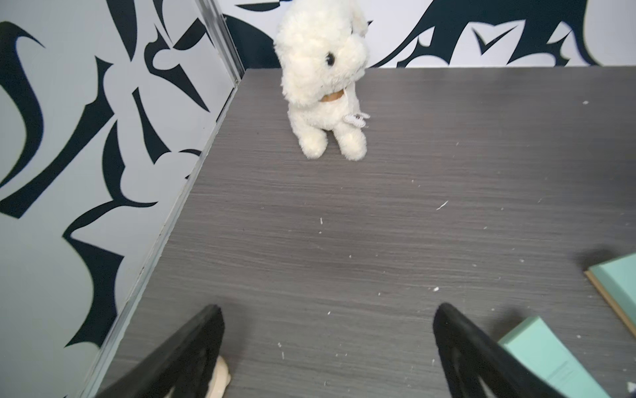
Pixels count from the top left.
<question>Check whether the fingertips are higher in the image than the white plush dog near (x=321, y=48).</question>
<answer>No.</answer>
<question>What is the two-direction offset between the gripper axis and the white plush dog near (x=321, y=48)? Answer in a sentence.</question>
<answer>Relative to where the gripper currently aims, the white plush dog lies 0.003 m to the left and 0.109 m up.</answer>
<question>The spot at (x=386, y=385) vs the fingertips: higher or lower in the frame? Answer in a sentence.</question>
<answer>The spot at (x=386, y=385) is lower in the frame.</answer>
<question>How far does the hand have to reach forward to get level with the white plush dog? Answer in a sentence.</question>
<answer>Along the tool axis, the white plush dog sits beyond the tool tip by 0.227 m.</answer>
